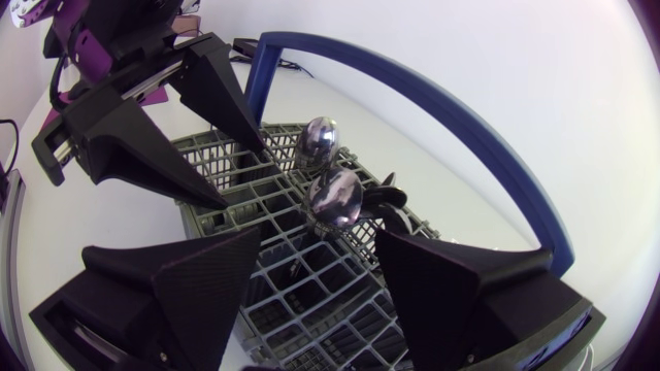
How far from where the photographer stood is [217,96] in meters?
0.14

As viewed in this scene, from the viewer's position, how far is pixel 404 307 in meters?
0.07

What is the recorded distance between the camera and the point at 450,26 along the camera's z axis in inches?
18.33

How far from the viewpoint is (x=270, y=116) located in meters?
0.49

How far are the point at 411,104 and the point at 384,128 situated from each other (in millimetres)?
111

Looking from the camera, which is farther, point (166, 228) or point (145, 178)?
point (166, 228)

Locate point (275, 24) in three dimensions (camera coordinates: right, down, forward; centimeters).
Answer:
(-20.7, -69.4, 91.6)

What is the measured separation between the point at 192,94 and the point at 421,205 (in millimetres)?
395

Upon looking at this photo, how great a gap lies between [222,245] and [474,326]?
0.08 metres

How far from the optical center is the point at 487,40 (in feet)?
1.35

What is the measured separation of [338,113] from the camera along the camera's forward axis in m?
0.62

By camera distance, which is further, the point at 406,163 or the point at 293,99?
the point at 293,99

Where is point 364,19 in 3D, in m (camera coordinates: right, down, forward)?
(0.142, -0.501, 0.631)

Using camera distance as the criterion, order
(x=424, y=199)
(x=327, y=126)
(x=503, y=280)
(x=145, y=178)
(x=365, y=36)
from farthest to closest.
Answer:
(x=365, y=36) → (x=424, y=199) → (x=327, y=126) → (x=145, y=178) → (x=503, y=280)

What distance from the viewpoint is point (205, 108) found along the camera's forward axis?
0.15m

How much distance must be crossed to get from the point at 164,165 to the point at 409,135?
0.66 meters

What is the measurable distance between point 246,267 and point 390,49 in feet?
2.32

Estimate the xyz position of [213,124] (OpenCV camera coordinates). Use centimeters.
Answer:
(-7.9, -3.7, 15.9)

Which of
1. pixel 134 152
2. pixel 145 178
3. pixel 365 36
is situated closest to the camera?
pixel 134 152

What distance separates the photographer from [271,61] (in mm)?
153

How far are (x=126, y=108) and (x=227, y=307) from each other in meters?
0.09

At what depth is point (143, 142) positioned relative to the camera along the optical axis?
0.08 metres
